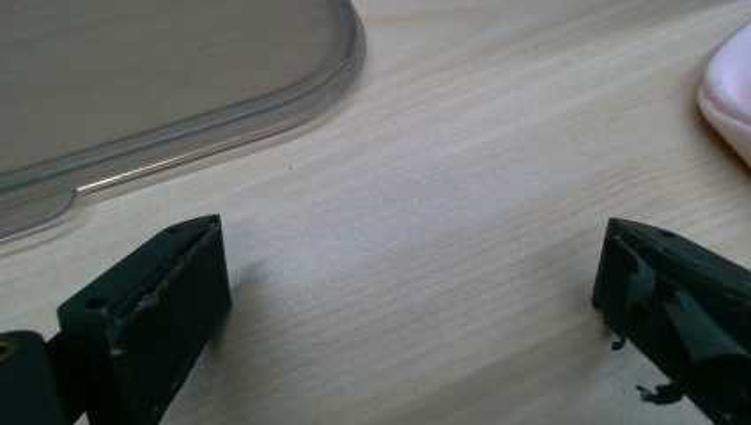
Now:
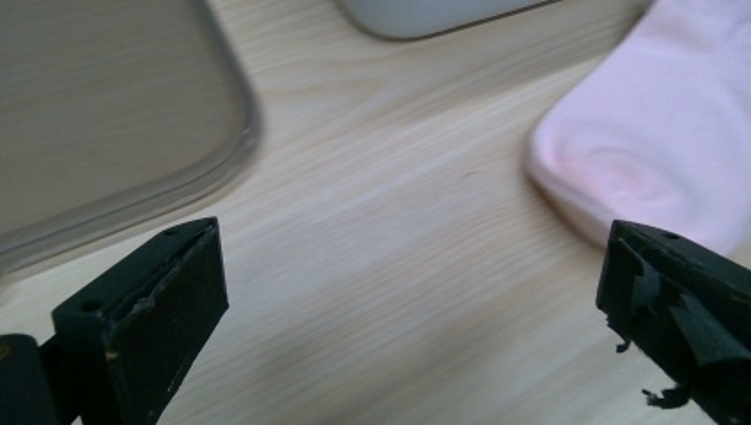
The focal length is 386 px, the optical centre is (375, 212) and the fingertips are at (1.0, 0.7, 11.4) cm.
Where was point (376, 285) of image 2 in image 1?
[505, 239]
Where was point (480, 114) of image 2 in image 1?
[630, 49]
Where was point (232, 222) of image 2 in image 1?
[329, 155]
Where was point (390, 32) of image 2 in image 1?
out of view
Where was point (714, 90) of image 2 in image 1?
out of view
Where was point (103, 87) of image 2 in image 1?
[188, 7]
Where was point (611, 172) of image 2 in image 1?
out of view
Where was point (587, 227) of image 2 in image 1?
out of view
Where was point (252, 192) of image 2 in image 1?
[352, 123]
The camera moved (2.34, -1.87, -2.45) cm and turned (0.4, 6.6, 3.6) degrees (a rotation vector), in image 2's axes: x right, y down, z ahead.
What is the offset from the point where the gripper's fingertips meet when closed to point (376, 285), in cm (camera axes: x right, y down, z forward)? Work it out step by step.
Match in image 1: (505, 239)
Lens distortion: small
Without the rotation = (505, 239) rotated by (-0.4, -6.6, -3.6) degrees = (459, 234)
Shift in x = 459 - 376 = 83 px
Pixels from centre = 459 - 375 = 84 px
Depth = (focal length · move right - pixels from centre · move ahead) / shift = (386 · 2.34 - 84 · (-2.45)) / 83 = (903.24 - (-205.8)) / 83 = 1109.04 / 83 = 13.4 cm
Right of the camera = (x - centre x) · depth / focal length = (376 - 375) · 13.4 / 386 = 0.0 cm
Down from the camera = (y - centre y) · depth / focal length = (285 - 212) · 13.4 / 386 = 2.5 cm
From the fingertips = (right, down, depth) - fingertips = (0.0, 2.5, 13.4) - (1.0, 0.7, 11.4) = (-1.0, 1.8, 2.0) cm
Between the fingers? no
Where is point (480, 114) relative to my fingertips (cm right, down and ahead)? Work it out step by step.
Match in image 1: (630, 49)
Lens distortion: small
Without the rotation = (630, 49) rotated by (-0.4, -6.6, -3.6) degrees = (560, 49)
Shift in x = 560 - 480 = 80 px
Pixels from centre = 560 - 375 = 185 px
Depth = (focal length · move right - pixels from centre · move ahead) / shift = (386 · 2.34 - 185 · (-2.45)) / 80 = (903.24 - (-453.25)) / 80 = 1356.49 / 80 = 17.0 cm
Right of the camera = (x - centre x) · depth / focal length = (480 - 375) · 17.0 / 386 = 4.6 cm
Down from the camera = (y - centre y) · depth / focal length = (114 - 212) · 17.0 / 386 = -4.3 cm
From the fingertips = (right, down, depth) - fingertips = (4.6, -4.3, 17.0) - (1.0, 0.7, 11.4) = (3.6, -5.0, 5.6) cm
Between the fingers? no
